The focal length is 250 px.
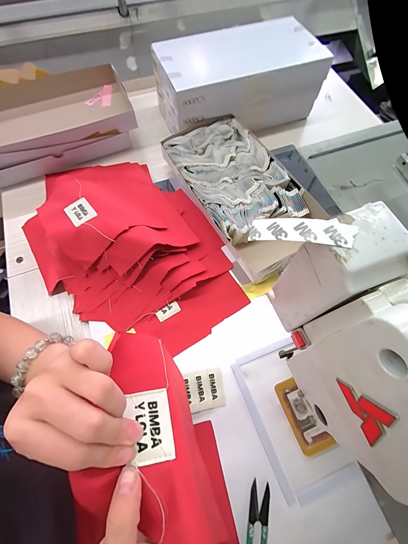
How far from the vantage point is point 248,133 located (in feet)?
1.582

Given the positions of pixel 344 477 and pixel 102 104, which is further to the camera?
pixel 102 104

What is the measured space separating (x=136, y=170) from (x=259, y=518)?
1.835 ft

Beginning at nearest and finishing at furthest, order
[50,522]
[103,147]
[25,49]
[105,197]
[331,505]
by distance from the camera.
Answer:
[50,522] → [331,505] → [105,197] → [103,147] → [25,49]

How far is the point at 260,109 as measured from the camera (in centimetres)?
51.1

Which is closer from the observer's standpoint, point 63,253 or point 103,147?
point 63,253

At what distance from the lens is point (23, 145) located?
436 millimetres

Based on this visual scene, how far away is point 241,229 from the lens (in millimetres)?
392

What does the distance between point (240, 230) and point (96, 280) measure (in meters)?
0.231

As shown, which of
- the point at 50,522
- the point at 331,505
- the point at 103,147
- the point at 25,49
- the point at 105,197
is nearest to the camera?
the point at 50,522

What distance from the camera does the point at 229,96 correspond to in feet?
1.511

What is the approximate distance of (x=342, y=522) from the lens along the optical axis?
281 mm

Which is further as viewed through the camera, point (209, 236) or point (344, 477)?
point (209, 236)

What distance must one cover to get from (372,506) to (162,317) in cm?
33.3

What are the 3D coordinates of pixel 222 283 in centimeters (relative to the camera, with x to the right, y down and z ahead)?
(2.9, 1.8, 39.2)

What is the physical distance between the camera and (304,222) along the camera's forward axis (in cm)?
14.6

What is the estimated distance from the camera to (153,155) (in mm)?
531

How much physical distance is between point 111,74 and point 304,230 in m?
0.628

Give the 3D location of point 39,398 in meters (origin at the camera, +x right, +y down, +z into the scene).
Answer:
(-0.099, 0.076, 0.151)

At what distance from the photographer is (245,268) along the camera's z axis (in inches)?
15.77

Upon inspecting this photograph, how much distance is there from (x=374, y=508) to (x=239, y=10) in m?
1.353

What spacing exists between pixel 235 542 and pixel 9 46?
1.229 meters

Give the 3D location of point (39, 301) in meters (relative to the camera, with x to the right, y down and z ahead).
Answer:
(-0.266, 0.048, 0.405)
